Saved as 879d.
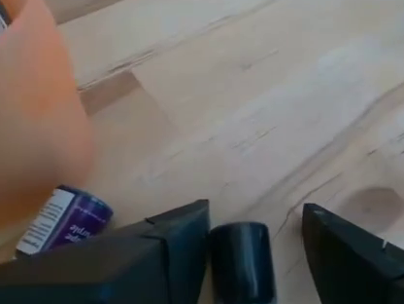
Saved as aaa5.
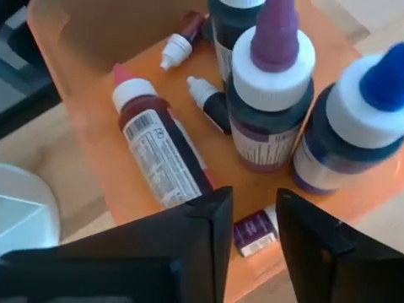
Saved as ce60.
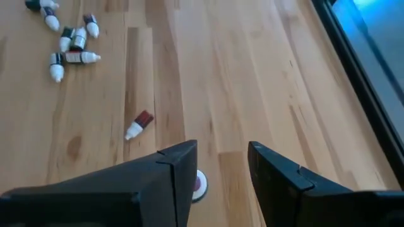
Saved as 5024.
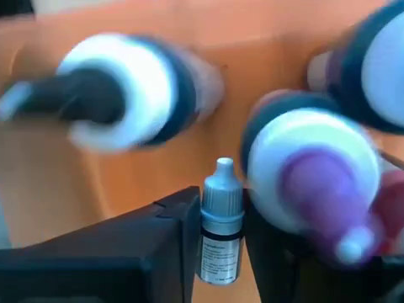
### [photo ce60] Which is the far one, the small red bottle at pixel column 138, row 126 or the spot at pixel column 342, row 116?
The spot at pixel column 342, row 116.

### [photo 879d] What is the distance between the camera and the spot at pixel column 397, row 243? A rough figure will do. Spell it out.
Nine centimetres.

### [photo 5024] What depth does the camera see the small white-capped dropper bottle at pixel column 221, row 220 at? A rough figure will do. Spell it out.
Nine centimetres.

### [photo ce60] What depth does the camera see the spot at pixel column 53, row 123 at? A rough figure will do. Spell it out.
Twenty-nine centimetres.

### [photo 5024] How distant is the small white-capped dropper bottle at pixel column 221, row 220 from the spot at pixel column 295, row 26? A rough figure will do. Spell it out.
Eleven centimetres.

